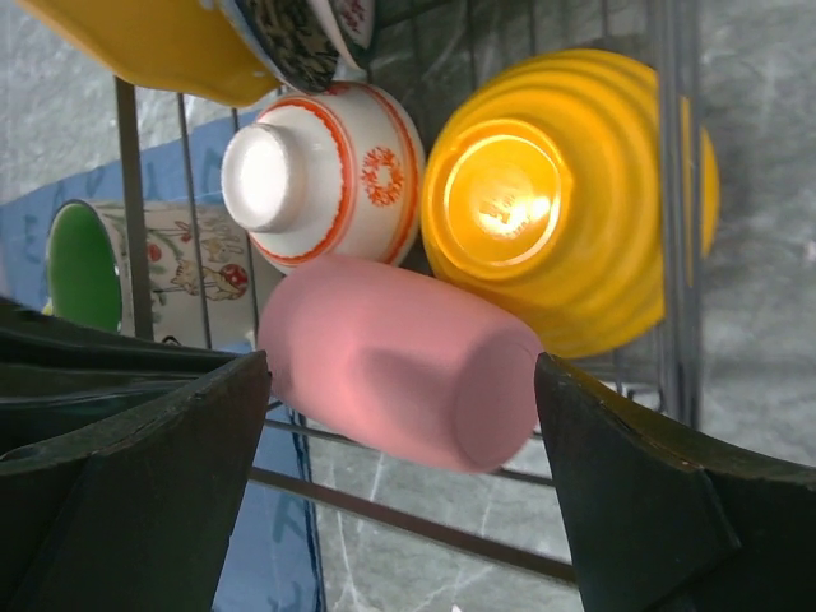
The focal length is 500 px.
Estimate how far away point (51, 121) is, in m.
0.542
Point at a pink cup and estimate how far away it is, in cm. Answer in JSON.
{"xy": [389, 356], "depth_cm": 16.1}
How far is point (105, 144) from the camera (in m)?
0.479
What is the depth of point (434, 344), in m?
0.156
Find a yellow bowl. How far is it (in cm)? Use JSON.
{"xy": [542, 191], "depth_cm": 16.5}
